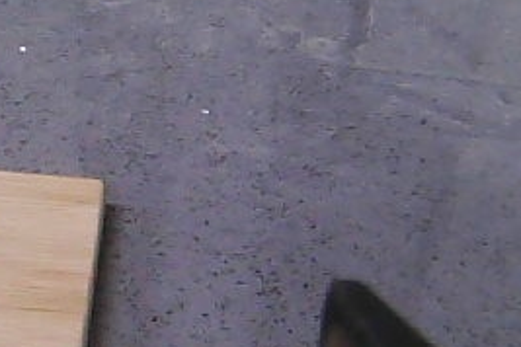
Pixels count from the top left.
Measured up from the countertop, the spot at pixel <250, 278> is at 0.0 inches.
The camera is 10.4 inches above the countertop.
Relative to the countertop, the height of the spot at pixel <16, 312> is 0.6 inches.
